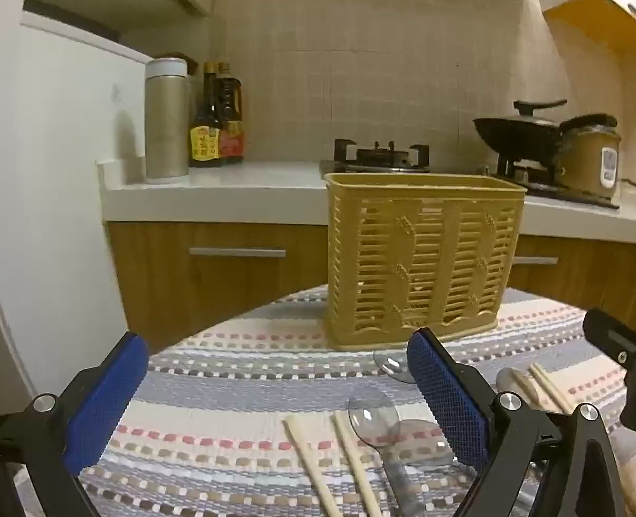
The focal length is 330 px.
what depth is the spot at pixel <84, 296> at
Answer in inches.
15.0 in
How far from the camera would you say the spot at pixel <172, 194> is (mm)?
411 mm
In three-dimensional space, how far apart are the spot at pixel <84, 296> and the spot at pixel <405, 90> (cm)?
97.4 cm
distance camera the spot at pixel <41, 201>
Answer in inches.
11.1 in
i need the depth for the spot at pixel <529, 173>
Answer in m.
0.669 m
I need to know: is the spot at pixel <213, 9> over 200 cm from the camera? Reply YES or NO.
NO
